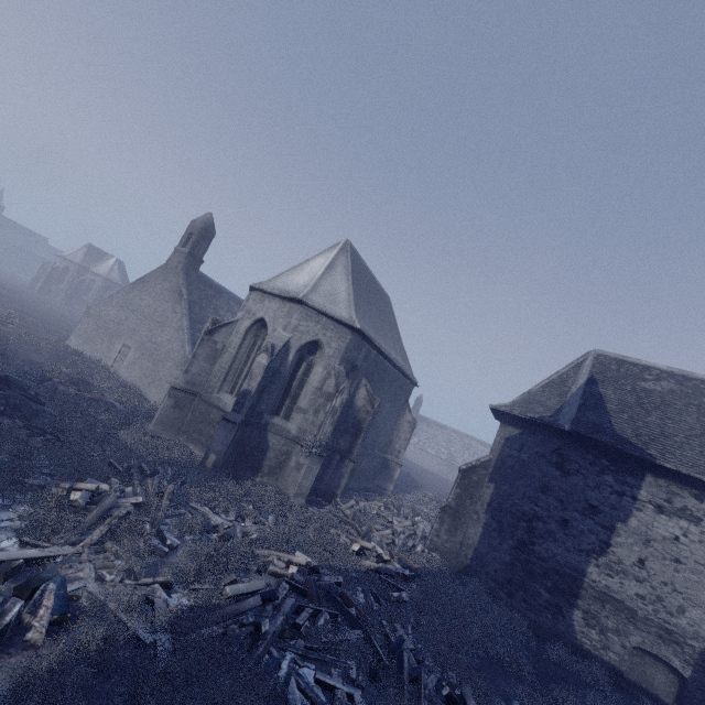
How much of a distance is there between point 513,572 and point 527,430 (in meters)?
5.44

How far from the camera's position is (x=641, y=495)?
39.5ft

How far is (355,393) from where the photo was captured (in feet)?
56.6

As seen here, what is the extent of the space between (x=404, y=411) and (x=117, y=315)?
2175 centimetres

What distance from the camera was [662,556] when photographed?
11.4 meters

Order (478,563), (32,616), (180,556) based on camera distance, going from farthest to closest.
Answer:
1. (478,563)
2. (180,556)
3. (32,616)

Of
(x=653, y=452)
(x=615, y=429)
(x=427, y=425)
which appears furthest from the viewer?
(x=427, y=425)

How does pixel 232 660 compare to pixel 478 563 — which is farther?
pixel 478 563

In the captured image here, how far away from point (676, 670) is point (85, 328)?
3603 centimetres

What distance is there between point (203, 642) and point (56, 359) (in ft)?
71.3

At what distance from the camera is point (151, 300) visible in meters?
24.8

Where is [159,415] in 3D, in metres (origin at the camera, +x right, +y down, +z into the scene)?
(-7.82, 2.56, 14.25)

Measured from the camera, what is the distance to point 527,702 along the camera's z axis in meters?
7.88

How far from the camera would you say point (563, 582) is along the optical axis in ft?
39.9

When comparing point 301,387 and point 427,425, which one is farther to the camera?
point 427,425

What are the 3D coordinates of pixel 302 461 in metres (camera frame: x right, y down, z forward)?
(-1.96, 4.23, 13.75)

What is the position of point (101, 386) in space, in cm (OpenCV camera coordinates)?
(-1282, 172, 1803)

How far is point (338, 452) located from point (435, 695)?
1028 centimetres

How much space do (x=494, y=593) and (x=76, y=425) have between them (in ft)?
52.0

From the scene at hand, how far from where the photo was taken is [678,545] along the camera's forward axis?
444 inches

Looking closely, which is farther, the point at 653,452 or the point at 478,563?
the point at 478,563

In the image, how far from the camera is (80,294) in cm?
6419

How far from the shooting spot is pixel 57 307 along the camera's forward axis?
52531 millimetres
